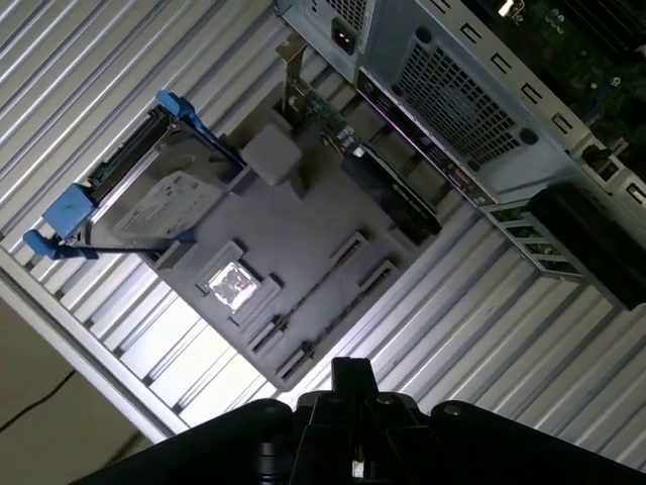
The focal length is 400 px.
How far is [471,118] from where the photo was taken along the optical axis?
252 millimetres

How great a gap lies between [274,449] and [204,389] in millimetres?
309

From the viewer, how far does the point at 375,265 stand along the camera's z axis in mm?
370

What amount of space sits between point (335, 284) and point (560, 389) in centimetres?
23.9

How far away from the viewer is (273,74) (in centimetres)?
37.6

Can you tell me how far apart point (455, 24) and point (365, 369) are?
0.582 feet

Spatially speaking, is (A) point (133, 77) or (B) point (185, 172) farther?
(A) point (133, 77)

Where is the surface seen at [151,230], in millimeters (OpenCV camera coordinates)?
(-130, -12, 300)

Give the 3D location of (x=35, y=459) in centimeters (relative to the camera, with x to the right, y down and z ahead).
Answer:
(-88.9, 65.5, 121.9)

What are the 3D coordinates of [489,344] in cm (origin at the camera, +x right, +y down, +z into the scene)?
(15.7, 9.2, 37.8)

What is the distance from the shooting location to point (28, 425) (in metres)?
1.218

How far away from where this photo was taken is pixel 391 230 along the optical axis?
36.9 centimetres

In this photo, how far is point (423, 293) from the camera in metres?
0.377

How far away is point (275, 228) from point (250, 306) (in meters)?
0.075

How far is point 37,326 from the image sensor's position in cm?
38.1

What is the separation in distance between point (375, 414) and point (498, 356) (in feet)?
1.037

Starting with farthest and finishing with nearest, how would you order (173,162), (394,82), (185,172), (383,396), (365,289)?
(365,289), (394,82), (185,172), (173,162), (383,396)

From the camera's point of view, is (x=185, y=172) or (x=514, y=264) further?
(x=514, y=264)

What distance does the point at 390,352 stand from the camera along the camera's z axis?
14.91 inches

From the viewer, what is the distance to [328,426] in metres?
0.097

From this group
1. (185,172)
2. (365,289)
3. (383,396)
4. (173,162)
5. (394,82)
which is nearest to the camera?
(383,396)

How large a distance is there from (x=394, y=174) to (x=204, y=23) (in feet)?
0.793

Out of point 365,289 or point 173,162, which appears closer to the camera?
point 173,162
